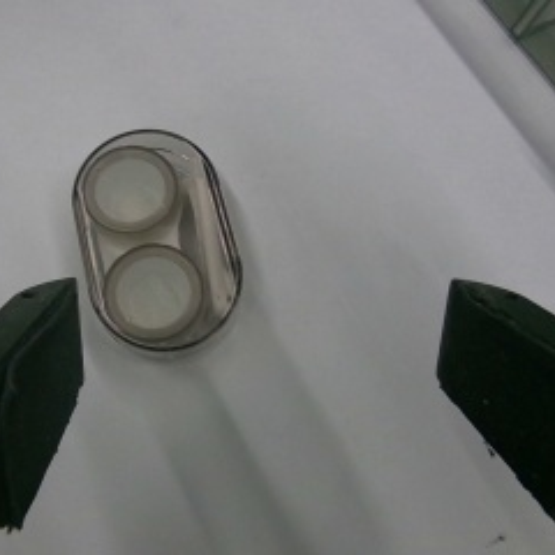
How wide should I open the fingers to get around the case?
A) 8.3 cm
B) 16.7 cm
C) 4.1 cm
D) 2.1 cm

C

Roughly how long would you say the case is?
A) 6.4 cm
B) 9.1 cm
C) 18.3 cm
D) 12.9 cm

A

